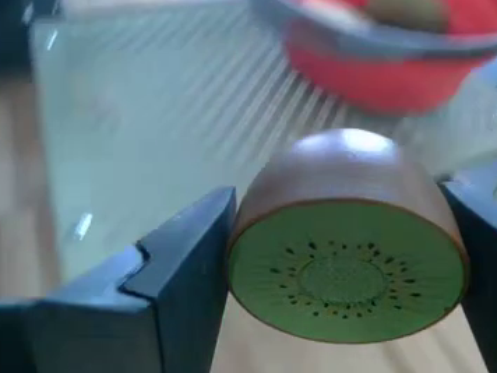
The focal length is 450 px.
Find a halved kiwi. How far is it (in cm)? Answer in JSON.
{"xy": [349, 275], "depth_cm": 8.8}
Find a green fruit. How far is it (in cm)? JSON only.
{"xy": [405, 6], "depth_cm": 34.2}
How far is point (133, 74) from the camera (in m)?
0.311
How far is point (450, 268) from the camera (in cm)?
8.4
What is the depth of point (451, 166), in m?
0.292
